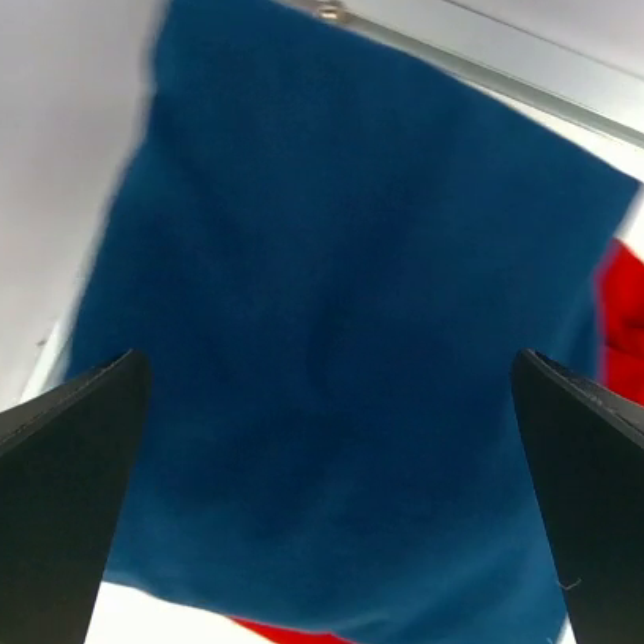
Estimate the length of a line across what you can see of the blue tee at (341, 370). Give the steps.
Actual size ~ 16.5 cm
Endpoints: (281, 627), (416, 58)
Size in the image = sqrt((416 - 281)**2 + (627 - 58)**2) = 585 px
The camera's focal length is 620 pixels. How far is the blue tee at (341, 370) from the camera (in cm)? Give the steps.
Depth = focal length * actual size / size in the image = 620 * 16.5 / 585 = 17.5 cm
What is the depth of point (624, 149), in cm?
25.2
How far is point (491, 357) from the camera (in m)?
0.173
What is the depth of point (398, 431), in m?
0.174
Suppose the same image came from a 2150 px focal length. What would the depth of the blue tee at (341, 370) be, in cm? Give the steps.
Depth = focal length * actual size / size in the image = 2150 * 16.5 / 585 = 60.6 cm
